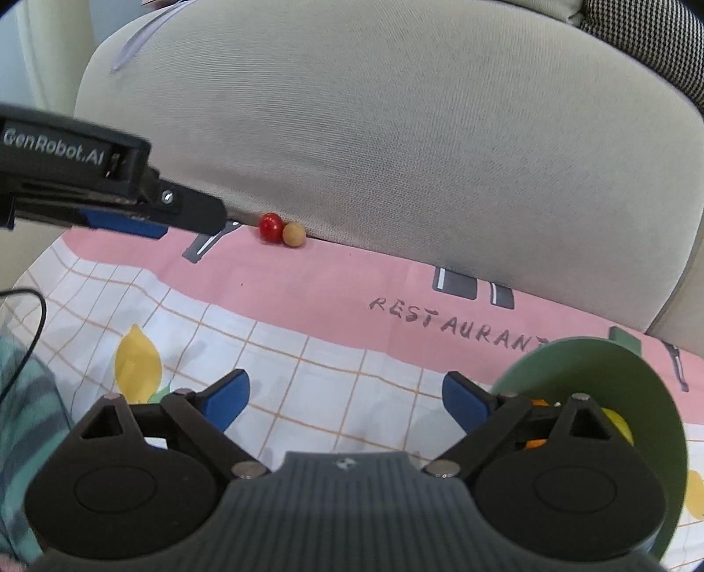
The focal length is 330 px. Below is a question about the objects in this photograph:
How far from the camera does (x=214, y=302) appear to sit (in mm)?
289

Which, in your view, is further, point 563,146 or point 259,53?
point 259,53

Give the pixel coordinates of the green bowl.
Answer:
(634, 374)

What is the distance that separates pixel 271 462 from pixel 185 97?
409 mm

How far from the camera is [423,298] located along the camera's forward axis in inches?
11.97

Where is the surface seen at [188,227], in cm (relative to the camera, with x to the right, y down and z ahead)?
(-7.3, -3.3, 13.4)

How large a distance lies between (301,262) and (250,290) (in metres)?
0.062

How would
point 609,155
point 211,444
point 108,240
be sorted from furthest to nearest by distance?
1. point 108,240
2. point 609,155
3. point 211,444

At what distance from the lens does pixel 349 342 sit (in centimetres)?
27.0

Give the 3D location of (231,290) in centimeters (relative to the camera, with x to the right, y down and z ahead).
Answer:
(-11.3, -1.0, 29.9)

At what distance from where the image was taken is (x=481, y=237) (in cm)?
30.8

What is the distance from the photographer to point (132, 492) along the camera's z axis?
4.4 centimetres

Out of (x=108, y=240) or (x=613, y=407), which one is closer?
(x=613, y=407)

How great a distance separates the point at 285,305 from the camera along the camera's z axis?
293 mm

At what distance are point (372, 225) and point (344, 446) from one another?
21.8 cm

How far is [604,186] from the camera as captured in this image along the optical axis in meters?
0.238

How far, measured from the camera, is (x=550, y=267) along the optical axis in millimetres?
299

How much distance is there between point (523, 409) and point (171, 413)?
98 mm
